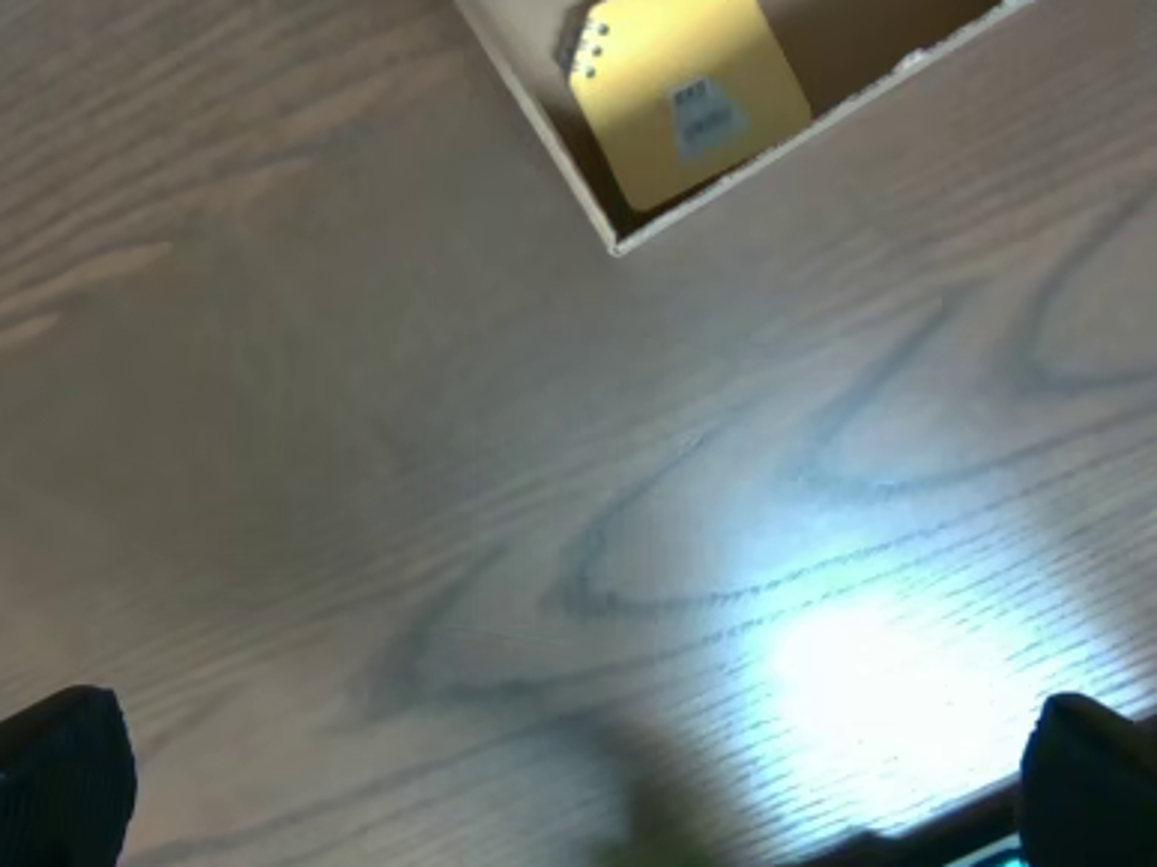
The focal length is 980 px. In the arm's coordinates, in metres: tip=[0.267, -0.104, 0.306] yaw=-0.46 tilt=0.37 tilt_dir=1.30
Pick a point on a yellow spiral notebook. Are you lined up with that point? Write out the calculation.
Yellow spiral notebook: at (683, 79)
Spot straight below the gripper: (618, 412)
Error right in the image ≈ 0.023 m
Error up in the image ≈ 0.134 m
Image right, in the arm's axes = (cos(yaw), sin(yaw)) = (cos(-0.46), sin(-0.46)) = (0.896, -0.444)
Image up, in the arm's axes = (-sin(yaw), cos(yaw)) = (0.444, 0.896)
Move = error right * image right + error up * image up = 0.023 * (0.896, -0.444) + 0.134 * (0.444, 0.896) = (0.080, 0.110) m
New position = tip + move = (0.267, -0.104) + (0.080, 0.110) = (0.347, 0.006) m
Length of the move = sqrt(0.080^2 + 0.110^2) = 0.136 m
Lined up (within 0.02 m)? 0.136 >= 0.02, so no
